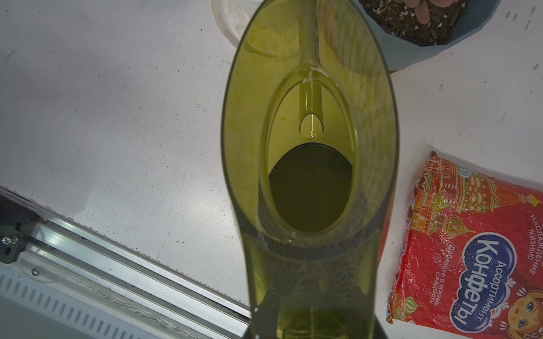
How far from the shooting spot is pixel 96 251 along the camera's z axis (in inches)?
13.26

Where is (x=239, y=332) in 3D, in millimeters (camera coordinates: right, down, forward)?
(-42, 213, 332)

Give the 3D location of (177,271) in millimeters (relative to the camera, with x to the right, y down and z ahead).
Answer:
(-125, 130, 331)

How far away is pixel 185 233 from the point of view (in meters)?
0.327

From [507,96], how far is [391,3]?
242 mm

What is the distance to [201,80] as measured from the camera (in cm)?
30.9

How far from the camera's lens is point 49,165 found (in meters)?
0.331

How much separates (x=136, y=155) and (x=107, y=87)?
88mm

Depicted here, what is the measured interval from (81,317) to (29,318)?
6.6 centimetres

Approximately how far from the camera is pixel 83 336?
13.62 inches

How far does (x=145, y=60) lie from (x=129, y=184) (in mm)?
152

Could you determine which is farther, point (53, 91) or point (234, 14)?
point (53, 91)

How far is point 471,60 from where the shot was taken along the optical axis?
278mm

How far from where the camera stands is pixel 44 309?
1.136ft

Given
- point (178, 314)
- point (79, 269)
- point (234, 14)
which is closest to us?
point (178, 314)

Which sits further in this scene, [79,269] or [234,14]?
[79,269]

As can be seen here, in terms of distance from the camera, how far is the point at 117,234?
0.333 metres

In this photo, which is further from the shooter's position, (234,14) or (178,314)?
(234,14)

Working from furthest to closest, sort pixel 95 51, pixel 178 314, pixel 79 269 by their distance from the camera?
pixel 79 269
pixel 95 51
pixel 178 314

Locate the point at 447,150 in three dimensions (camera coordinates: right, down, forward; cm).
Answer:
(24.4, -2.5, 29.0)

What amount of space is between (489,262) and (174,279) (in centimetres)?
40.5

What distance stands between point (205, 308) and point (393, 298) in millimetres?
254

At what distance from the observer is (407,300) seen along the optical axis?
0.276 meters
